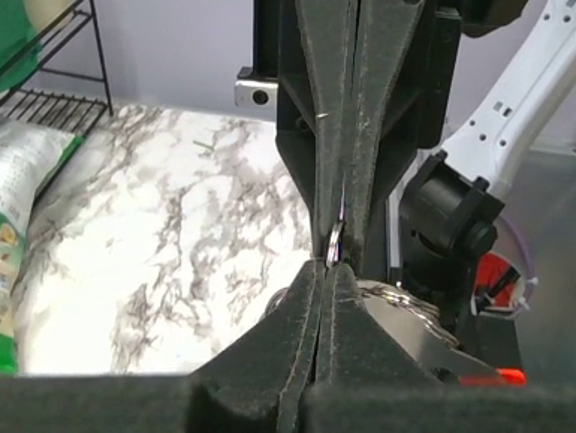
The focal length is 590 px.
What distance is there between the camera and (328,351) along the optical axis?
0.291 ft

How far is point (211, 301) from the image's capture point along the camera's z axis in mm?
580

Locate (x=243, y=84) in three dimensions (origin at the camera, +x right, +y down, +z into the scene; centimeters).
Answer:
(-1.6, -4.9, 22.1)

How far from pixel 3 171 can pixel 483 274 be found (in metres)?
0.486

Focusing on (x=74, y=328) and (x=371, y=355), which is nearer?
(x=371, y=355)

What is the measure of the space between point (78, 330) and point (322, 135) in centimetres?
45.5

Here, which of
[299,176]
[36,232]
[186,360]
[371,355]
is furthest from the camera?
[36,232]

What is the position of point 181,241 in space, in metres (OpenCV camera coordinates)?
(-0.110, 0.026, 0.634)

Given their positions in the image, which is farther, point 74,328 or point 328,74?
point 74,328

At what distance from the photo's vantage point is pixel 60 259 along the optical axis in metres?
0.605

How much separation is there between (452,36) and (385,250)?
466mm

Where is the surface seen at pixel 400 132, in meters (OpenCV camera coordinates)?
(0.040, -0.030, 0.204)

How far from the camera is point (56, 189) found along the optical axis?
2.223ft

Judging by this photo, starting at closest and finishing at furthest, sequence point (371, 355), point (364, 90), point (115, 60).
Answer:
1. point (371, 355)
2. point (364, 90)
3. point (115, 60)

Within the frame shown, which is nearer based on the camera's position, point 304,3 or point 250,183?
point 304,3

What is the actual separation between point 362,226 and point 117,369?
0.426 meters

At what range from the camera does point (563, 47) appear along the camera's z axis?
460 mm

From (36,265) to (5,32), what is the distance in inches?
8.61

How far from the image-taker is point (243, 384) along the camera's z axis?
7.7 centimetres

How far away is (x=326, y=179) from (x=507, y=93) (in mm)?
390

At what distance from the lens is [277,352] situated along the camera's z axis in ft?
0.292

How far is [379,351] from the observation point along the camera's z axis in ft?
0.289

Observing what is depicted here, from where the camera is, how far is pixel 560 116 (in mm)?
781
